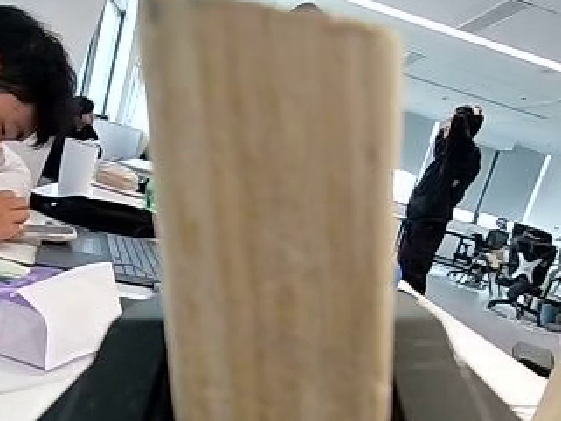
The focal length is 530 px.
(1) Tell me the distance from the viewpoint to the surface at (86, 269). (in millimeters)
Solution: It's roughly 567 mm from the lens.
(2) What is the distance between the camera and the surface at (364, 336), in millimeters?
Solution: I'd say 58 mm.
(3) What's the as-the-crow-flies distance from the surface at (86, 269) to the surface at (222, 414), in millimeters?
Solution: It's about 549 mm.
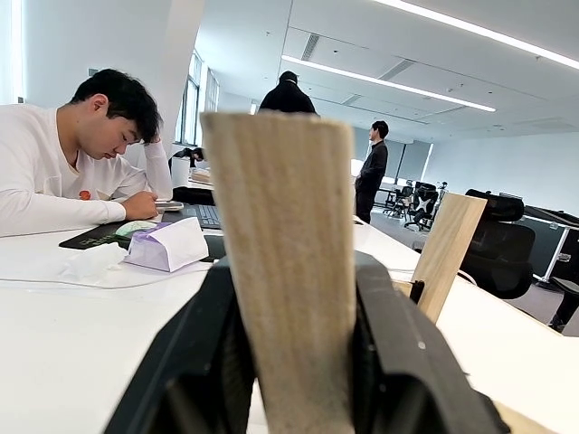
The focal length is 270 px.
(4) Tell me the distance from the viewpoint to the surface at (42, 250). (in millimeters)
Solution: It's roughly 458 mm from the lens.
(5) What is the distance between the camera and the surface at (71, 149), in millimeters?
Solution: I'd say 748 mm.
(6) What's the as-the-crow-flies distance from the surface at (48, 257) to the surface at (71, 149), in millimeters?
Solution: It's about 462 mm.
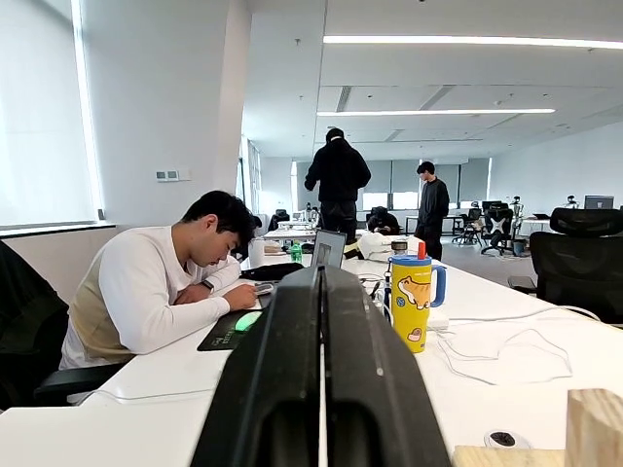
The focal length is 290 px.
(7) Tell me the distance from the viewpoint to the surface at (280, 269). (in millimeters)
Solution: It's roughly 1351 mm from the lens.
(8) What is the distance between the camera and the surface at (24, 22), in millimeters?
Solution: I'd say 1621 mm.
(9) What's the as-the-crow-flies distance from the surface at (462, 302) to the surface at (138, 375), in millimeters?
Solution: It's about 919 mm.
